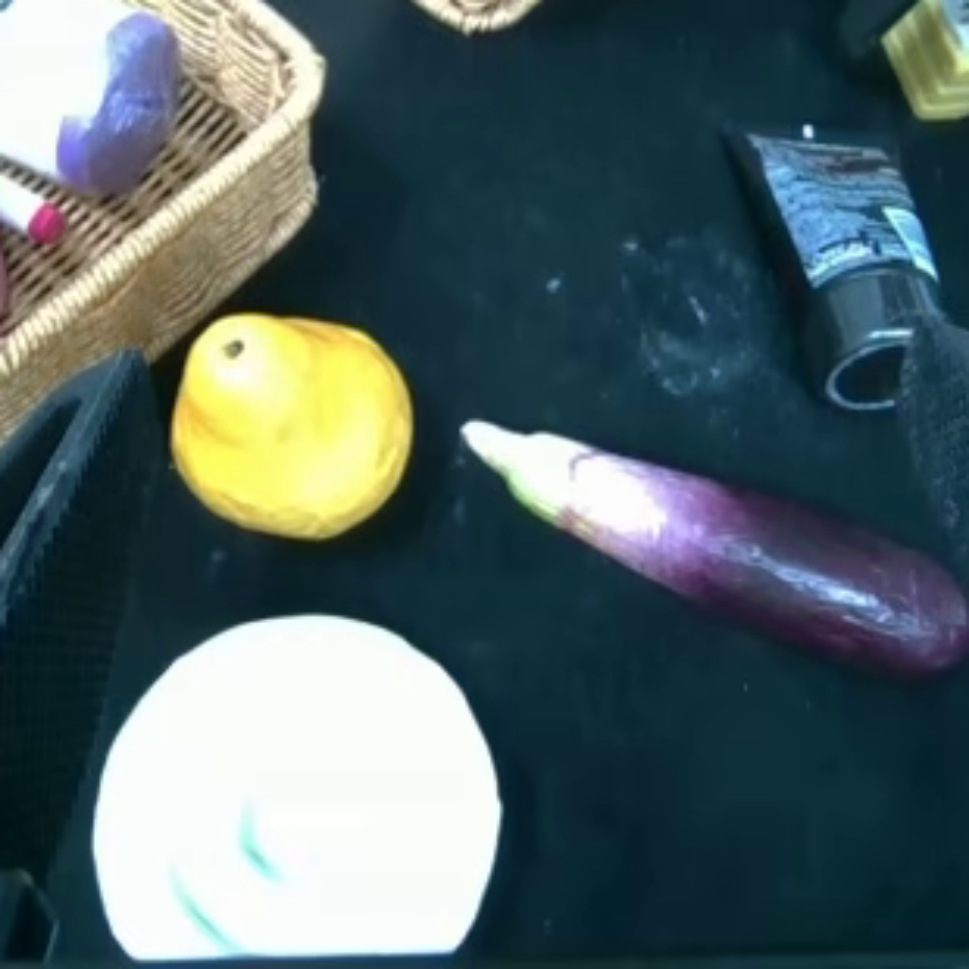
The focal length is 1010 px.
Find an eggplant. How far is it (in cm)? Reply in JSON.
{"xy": [761, 548], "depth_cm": 31.2}
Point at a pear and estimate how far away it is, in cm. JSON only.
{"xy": [289, 423], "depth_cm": 27.4}
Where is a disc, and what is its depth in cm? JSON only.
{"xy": [295, 801], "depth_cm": 28.0}
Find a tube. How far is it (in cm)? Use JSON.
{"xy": [842, 251], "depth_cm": 35.7}
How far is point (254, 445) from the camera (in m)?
0.28
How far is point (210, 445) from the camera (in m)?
0.28
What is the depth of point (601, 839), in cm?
30.4
